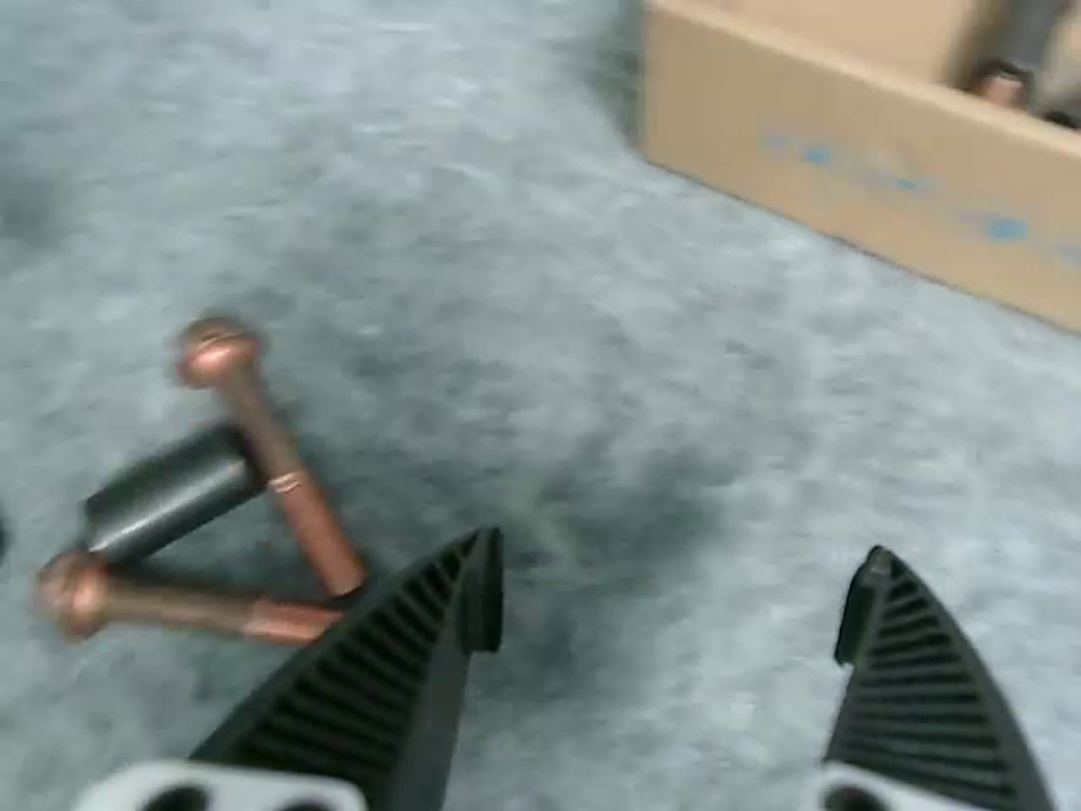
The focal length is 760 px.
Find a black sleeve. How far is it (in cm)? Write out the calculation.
Pixel: (169, 490)
Edge pixels: (145, 458), (187, 533)
Span in pixels = sqrt((187 - 145)^2 + (533 - 458)^2) = 86 px
True span: about 1.9 cm
Distance from the camera = focal length * true span / span in pixels = 760 * 1.9 / 86 = 16.8 cm
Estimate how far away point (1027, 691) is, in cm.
15.6
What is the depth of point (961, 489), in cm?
17.2
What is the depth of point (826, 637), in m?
0.160
